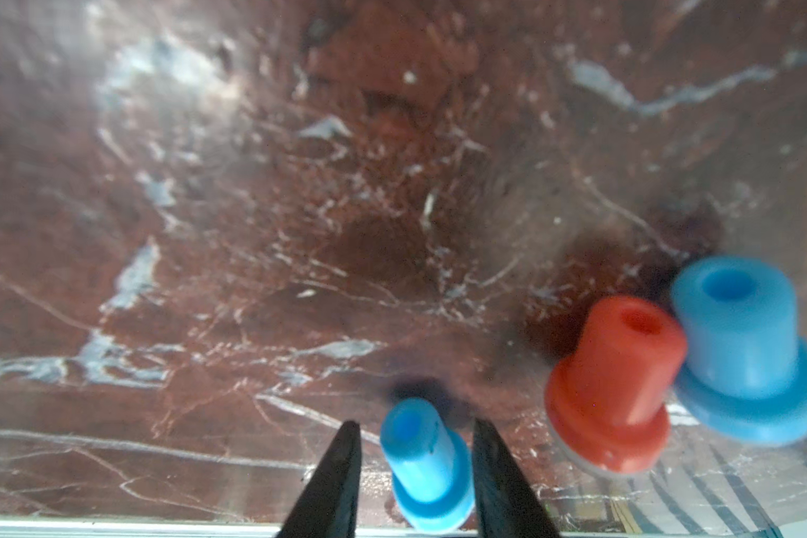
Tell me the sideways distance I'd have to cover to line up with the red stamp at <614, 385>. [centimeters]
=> 4.0 cm right
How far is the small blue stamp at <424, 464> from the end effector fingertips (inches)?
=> 0.2 in
